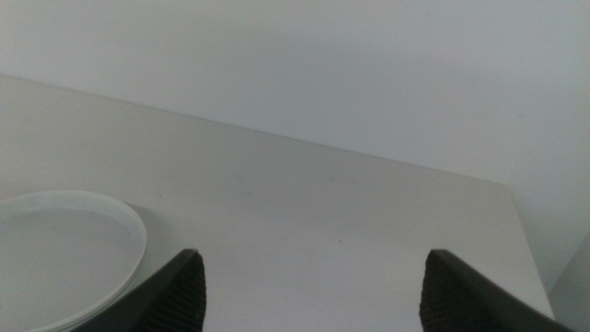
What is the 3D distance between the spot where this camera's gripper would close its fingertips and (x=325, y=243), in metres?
0.362

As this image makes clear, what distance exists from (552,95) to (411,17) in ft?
0.719

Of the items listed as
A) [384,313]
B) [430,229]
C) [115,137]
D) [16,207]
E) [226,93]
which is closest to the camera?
[384,313]

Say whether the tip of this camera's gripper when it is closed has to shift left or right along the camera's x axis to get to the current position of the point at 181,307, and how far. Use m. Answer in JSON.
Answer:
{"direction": "left", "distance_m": 0.033}

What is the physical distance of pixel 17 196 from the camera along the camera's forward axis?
452mm

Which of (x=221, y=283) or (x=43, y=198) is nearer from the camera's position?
(x=221, y=283)

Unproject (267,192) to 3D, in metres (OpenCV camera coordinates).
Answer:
(-0.036, 0.035, 0.540)

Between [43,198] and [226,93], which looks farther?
[226,93]

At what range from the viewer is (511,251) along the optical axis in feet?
1.670

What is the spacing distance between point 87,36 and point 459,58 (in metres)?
0.574

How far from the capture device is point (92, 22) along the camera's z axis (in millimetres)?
664

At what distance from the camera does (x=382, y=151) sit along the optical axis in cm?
66.1

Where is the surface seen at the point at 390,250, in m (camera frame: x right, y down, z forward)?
(0.110, 0.098, 0.482)

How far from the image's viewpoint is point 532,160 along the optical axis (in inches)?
24.28

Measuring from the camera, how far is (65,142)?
563 mm

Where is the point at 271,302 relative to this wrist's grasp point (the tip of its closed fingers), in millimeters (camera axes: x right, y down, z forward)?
(-29, 100, 281)

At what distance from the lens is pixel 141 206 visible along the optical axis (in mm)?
485

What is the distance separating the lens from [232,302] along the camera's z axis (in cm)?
39.3

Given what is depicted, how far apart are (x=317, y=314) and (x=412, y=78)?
363 mm

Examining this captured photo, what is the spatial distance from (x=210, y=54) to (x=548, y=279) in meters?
0.677

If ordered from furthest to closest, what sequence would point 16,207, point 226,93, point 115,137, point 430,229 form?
point 226,93, point 115,137, point 430,229, point 16,207

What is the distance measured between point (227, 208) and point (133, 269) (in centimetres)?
13.8

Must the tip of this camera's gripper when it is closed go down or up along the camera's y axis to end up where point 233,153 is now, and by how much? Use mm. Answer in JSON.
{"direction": "up", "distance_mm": 48}

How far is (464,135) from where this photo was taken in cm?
62.5

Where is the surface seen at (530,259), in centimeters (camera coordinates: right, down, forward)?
(28.2, 11.3, 50.3)

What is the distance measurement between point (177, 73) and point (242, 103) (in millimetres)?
116

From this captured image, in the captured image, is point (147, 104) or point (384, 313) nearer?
point (384, 313)
